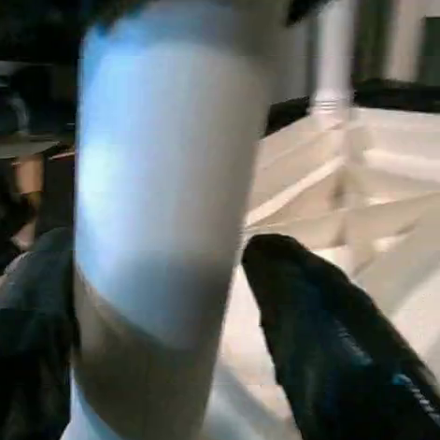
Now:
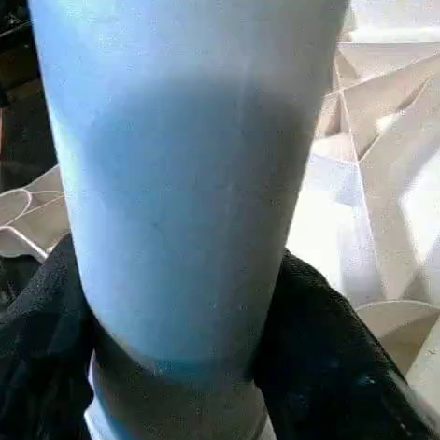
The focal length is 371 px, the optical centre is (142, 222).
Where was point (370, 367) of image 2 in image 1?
on the gripper
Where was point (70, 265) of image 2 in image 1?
on the gripper
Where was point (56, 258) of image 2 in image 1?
on the gripper
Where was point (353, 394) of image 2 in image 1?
on the gripper
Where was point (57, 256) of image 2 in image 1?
on the gripper
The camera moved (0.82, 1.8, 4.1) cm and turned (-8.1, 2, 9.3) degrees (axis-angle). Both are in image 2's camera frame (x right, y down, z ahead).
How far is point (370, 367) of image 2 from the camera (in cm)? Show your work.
Match in image 1: it moves with the camera, so can't triangulate
Depth: about 6.1 cm
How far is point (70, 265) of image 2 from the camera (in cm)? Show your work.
Match in image 1: it moves with the camera, so can't triangulate
Depth: about 8.1 cm
